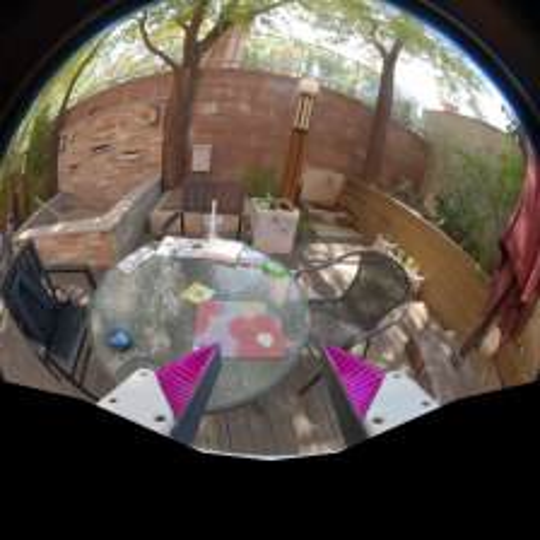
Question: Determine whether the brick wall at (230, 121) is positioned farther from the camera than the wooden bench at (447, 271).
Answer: Yes

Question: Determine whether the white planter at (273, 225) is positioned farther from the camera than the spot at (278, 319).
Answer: Yes

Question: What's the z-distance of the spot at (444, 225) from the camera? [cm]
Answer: 208.0 centimetres

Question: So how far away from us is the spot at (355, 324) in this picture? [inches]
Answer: 45.2 inches

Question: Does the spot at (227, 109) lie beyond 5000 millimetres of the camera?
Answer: No

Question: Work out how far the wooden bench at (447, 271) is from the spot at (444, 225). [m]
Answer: 0.841 metres

